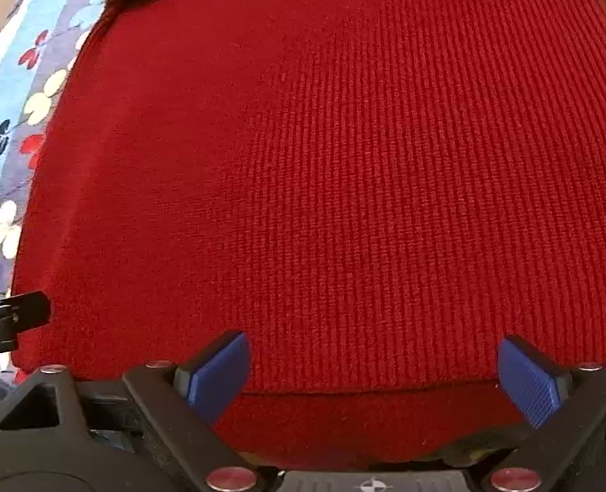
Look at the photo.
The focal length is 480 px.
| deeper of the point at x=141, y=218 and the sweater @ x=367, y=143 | the point at x=141, y=218 |
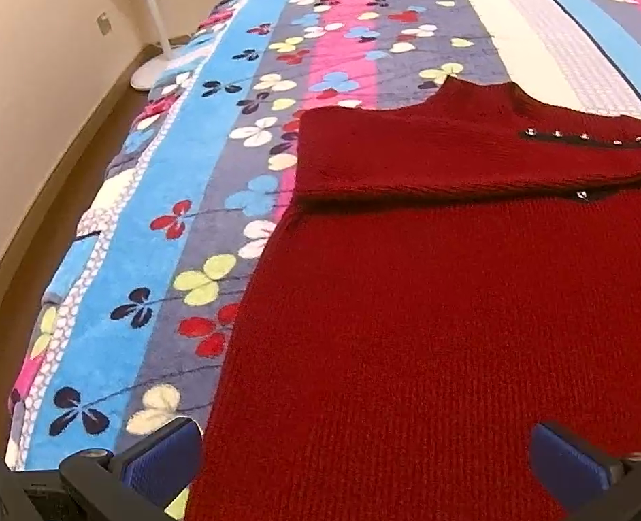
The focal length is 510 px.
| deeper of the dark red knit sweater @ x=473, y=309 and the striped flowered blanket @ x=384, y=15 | the striped flowered blanket |
